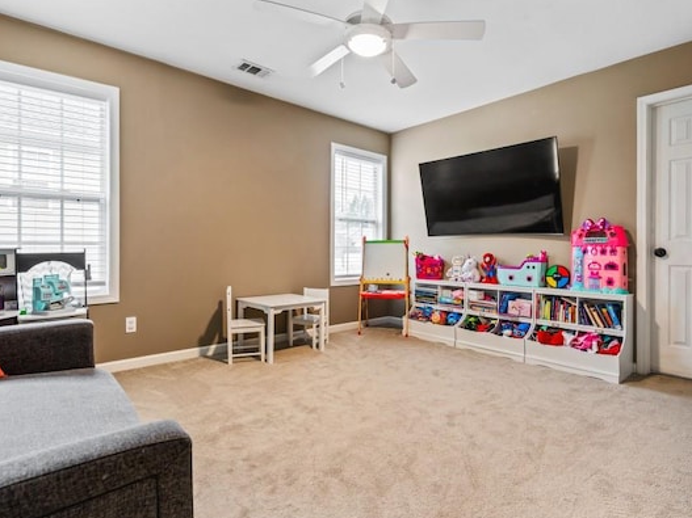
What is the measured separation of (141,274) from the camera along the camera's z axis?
10.8 ft

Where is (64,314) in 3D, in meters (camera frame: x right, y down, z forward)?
(-1.76, 0.34, 2.56)

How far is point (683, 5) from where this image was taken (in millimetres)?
2425

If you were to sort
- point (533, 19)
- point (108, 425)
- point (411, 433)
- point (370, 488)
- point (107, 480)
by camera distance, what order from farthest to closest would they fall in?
point (533, 19) > point (411, 433) > point (370, 488) > point (108, 425) > point (107, 480)

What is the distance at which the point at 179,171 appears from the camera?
3.45 m

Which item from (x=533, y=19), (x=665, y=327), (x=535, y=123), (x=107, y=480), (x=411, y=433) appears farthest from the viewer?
(x=535, y=123)

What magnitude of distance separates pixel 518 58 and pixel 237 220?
9.22 ft

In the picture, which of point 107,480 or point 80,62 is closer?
point 107,480

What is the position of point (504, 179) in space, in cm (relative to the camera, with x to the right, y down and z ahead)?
(157, -79, 387)

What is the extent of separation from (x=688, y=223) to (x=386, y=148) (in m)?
3.29

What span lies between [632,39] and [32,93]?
4.32 metres

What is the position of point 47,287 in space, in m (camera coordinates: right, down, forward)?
(-1.87, 0.18, 2.56)

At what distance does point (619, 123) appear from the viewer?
3222 millimetres

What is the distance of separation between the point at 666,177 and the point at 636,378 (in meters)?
1.57

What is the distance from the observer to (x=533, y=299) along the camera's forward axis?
3507 mm

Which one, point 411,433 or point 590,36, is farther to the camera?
point 590,36

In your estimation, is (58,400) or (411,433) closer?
(58,400)

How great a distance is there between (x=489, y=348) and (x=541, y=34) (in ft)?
8.60

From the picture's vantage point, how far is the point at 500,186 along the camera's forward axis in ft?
12.8

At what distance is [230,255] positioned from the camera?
3799 mm

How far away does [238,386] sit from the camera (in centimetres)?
288

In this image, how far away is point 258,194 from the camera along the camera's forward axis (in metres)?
3.99

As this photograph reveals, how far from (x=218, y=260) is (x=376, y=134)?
2.64 metres
